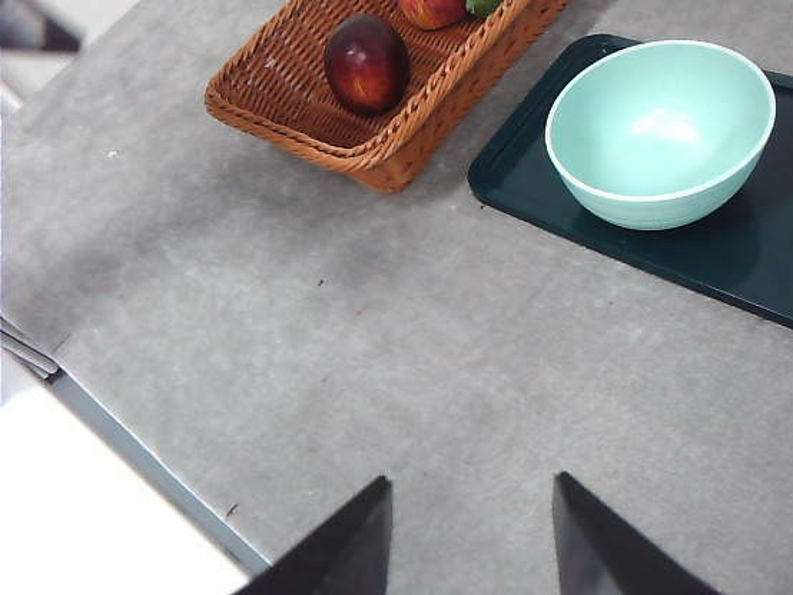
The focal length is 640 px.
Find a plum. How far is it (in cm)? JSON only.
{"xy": [368, 63], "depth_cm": 45.8}
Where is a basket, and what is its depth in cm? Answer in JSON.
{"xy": [410, 136], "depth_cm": 41.2}
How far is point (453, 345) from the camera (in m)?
0.387
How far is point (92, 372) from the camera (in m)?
0.463
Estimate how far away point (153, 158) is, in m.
0.573
